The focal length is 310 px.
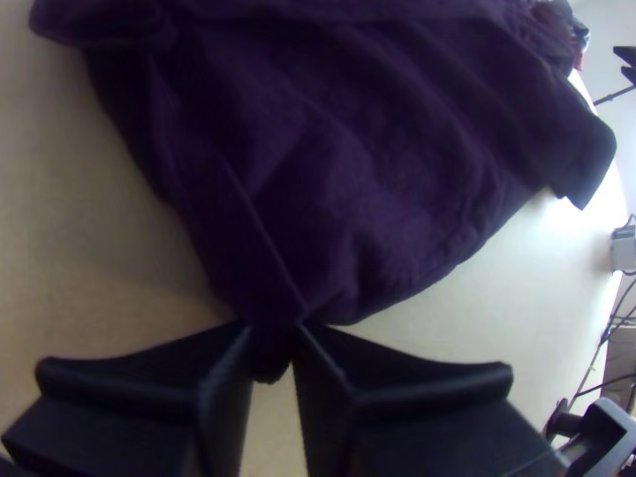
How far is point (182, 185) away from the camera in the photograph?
110 mm

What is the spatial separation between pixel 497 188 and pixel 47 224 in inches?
9.80

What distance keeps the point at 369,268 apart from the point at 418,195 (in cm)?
5.1

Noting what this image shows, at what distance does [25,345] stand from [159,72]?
140 mm

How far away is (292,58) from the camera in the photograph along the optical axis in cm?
13.6

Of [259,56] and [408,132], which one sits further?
[408,132]

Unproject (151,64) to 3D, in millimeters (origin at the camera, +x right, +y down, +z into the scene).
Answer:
(-71, -80, 105)

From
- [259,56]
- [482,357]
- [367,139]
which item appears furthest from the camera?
[482,357]

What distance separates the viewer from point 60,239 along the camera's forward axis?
9.4 cm

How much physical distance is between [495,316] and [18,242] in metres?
0.28

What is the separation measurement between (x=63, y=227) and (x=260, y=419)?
0.402 ft

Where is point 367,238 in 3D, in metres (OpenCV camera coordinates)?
(0.022, 0.000, 0.136)

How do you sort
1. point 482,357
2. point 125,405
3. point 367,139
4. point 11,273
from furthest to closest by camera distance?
point 482,357 > point 367,139 > point 11,273 > point 125,405

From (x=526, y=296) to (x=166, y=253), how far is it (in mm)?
247

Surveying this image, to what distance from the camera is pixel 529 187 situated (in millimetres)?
199

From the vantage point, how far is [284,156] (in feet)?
0.42

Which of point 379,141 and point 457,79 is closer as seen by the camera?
point 379,141

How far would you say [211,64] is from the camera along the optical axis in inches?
4.52

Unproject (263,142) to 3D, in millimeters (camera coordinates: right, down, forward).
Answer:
(-22, -41, 123)

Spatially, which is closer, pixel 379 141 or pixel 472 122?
pixel 379 141

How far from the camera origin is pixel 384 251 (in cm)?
13.7

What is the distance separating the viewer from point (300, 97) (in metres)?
0.14

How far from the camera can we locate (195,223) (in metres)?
0.11
